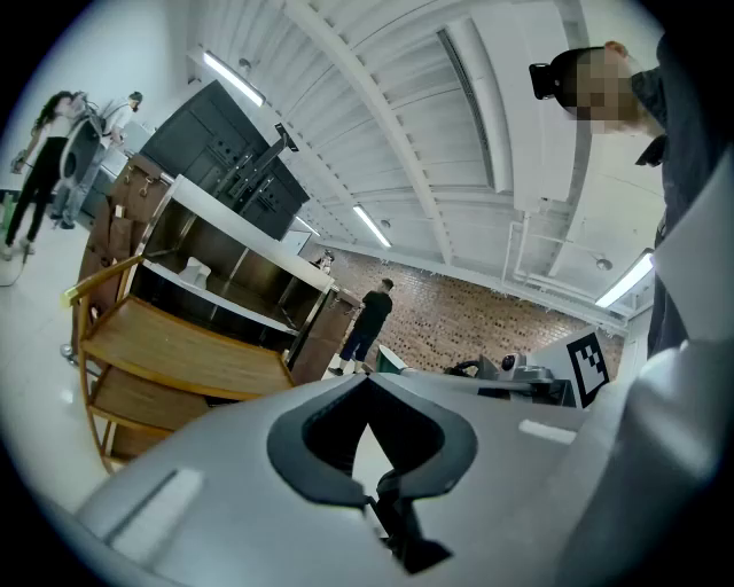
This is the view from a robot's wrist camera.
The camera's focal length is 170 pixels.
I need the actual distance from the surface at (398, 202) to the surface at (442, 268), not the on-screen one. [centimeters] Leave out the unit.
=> 170.8
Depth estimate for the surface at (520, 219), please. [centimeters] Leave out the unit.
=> 165.1
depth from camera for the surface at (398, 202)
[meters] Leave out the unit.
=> 2.852
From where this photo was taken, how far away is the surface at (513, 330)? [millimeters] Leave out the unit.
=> 2467
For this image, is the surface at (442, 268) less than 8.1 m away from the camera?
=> yes
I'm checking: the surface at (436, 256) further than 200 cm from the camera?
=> yes
